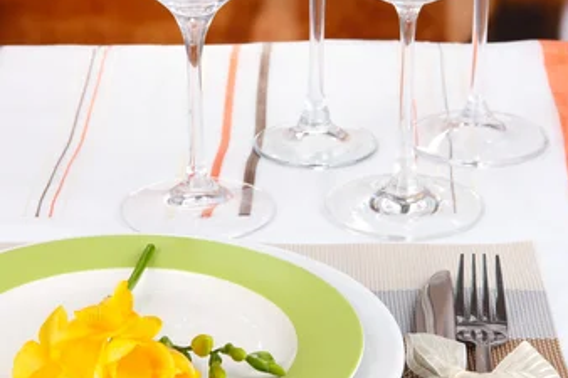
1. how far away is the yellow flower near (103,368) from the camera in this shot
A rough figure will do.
Approx. 74 cm
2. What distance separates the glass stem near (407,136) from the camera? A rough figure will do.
Approx. 103 cm
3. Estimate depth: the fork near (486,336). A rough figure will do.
Approx. 84 cm
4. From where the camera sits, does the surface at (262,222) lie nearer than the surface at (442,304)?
No
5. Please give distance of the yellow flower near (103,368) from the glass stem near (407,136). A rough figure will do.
Approx. 32 cm
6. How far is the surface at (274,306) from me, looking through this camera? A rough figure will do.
Approx. 83 cm
